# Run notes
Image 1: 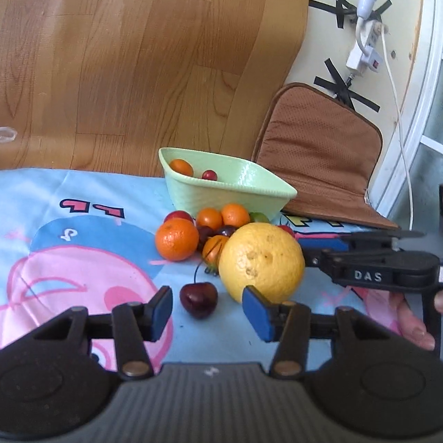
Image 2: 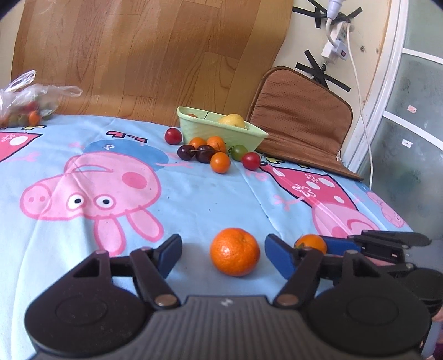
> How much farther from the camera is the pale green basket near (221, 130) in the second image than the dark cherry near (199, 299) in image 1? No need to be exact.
16 centimetres
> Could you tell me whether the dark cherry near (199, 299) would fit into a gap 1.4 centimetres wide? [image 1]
no
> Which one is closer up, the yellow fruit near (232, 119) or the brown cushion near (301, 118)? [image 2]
the yellow fruit
